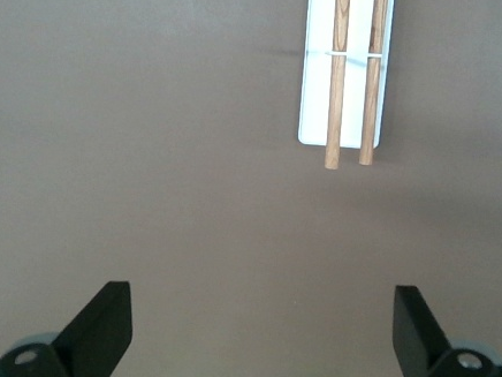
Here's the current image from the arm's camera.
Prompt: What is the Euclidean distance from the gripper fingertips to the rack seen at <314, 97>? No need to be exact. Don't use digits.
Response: Forty-three centimetres

